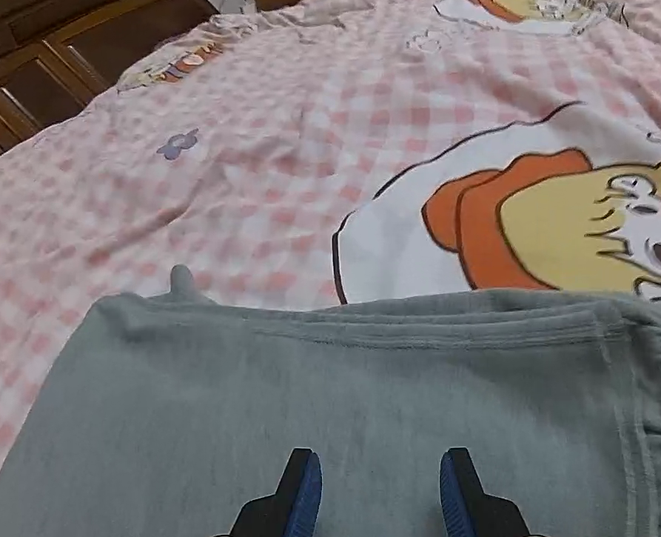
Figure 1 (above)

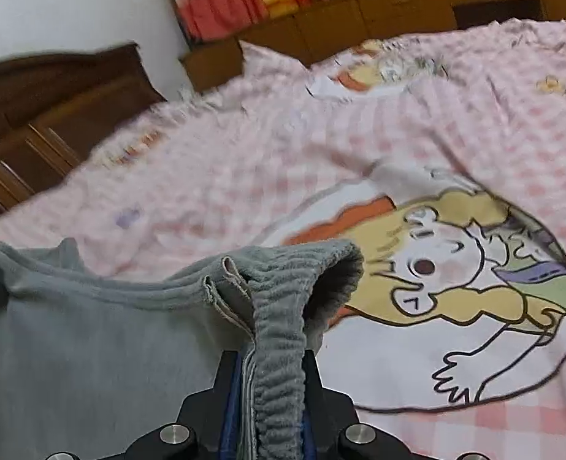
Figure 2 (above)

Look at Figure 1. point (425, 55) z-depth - 0.44 metres.
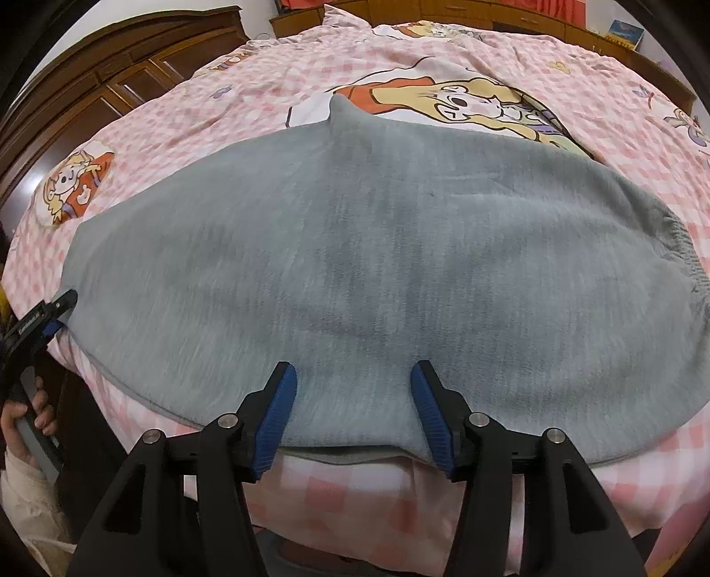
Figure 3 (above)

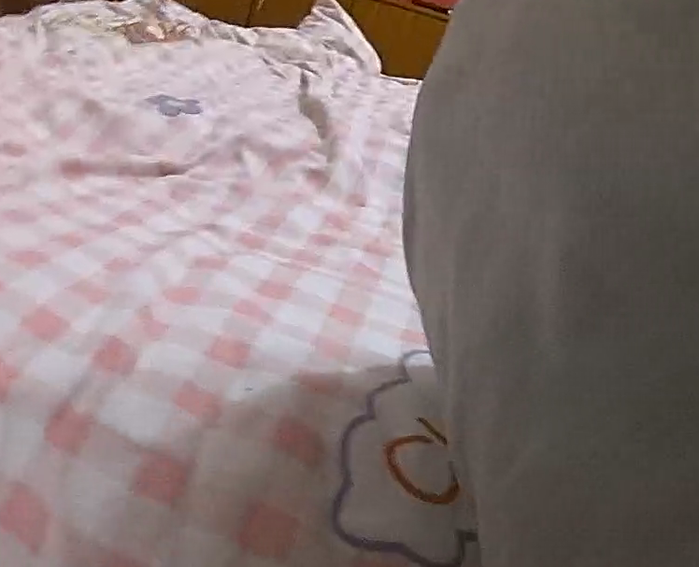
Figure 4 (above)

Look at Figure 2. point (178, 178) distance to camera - 0.62 metres.
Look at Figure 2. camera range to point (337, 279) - 0.12 metres.
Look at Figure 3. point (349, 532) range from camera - 0.08 metres.
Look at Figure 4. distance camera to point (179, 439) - 0.17 metres.
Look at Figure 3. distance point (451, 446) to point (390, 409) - 0.04 metres.
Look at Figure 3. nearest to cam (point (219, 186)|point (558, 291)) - Point (558, 291).
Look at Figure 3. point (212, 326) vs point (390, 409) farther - Point (212, 326).
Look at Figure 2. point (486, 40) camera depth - 0.68 metres.
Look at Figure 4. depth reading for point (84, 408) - 0.17 metres.
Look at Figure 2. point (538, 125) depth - 0.37 metres.
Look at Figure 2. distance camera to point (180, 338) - 0.15 metres.
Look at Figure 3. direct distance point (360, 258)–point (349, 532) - 0.12 metres.
